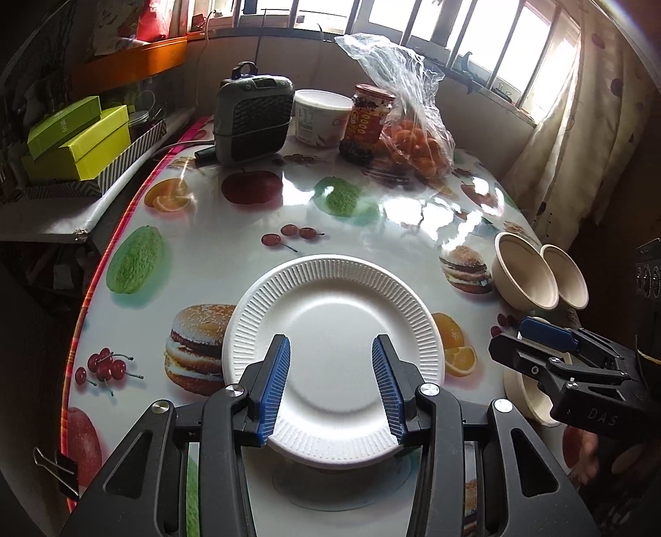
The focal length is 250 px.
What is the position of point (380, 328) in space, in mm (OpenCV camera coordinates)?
(45, 44, 214)

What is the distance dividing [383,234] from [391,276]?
95 mm

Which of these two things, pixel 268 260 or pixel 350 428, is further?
pixel 268 260

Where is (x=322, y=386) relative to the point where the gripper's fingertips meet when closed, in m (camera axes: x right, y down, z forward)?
(-0.005, 0.047, 0.047)

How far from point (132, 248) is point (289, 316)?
0.658ft

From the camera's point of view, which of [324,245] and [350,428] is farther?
[324,245]

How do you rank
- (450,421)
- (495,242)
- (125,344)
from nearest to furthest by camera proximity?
(450,421) < (125,344) < (495,242)

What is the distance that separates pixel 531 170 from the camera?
56.5 cm

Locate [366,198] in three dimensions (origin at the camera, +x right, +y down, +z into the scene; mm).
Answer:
(53, -111, 345)

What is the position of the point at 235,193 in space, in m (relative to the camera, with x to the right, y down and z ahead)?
(-0.121, -0.109, 0.301)

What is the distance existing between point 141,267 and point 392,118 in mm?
465

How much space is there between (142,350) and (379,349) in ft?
0.649

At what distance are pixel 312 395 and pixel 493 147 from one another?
85.2 cm

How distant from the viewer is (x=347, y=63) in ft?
1.499

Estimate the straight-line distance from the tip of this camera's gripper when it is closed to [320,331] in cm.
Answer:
7.2

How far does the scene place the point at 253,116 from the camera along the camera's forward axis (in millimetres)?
274

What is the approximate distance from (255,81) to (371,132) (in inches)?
7.83

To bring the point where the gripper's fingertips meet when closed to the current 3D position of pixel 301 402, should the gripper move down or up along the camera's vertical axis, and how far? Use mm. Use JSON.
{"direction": "down", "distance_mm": 56}

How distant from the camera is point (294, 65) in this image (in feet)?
1.507

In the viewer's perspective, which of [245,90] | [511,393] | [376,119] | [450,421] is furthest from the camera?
[376,119]

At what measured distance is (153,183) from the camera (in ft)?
0.938

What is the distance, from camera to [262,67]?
453 mm

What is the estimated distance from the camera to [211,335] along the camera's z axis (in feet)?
0.646

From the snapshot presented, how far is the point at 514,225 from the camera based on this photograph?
0.410 meters

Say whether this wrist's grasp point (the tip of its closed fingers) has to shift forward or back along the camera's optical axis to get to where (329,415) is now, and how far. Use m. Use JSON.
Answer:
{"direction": "forward", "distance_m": 0.036}

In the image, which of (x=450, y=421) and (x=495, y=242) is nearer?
(x=450, y=421)

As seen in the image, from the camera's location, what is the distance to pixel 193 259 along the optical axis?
0.234 meters
